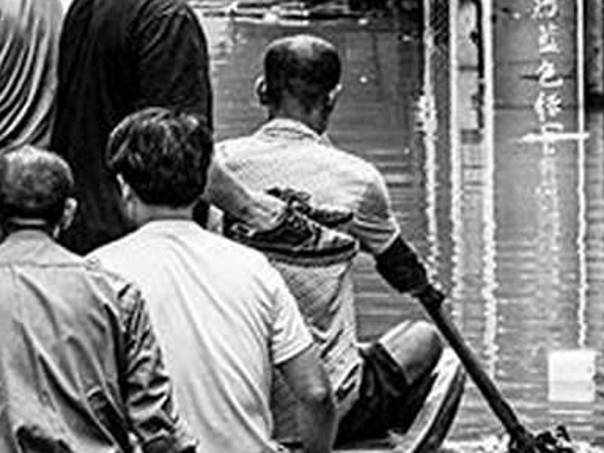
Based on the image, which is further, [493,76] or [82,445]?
[493,76]

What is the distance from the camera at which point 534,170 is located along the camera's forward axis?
32015 mm

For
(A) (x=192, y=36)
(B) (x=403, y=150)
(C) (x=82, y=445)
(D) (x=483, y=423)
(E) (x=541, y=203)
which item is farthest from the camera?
(B) (x=403, y=150)

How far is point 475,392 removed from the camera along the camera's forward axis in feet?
65.4

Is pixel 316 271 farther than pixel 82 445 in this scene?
Yes

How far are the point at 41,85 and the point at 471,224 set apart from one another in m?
12.0

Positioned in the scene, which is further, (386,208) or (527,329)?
(527,329)

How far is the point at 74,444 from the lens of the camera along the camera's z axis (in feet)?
40.8

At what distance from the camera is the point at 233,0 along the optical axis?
6440 cm

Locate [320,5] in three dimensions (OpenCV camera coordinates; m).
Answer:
(0.23, -2.75, 61.97)

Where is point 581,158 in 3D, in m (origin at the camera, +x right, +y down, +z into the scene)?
(1.87, -0.46, 33.27)

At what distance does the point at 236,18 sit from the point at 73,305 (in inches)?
1838

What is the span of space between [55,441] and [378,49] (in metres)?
39.1

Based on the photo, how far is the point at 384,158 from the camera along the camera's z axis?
3344 cm

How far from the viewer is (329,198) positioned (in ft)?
52.4

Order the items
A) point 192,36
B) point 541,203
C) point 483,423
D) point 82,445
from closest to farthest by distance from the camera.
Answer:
point 82,445 < point 192,36 < point 483,423 < point 541,203

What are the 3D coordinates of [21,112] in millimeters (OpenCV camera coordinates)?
(-890, -362, 15747)

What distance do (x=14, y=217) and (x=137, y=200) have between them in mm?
792

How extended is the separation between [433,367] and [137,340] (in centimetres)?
490

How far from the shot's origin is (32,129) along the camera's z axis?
15.7 metres

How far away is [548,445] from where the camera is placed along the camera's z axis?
17255 millimetres

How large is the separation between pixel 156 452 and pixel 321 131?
143 inches

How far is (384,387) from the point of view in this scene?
16858 mm
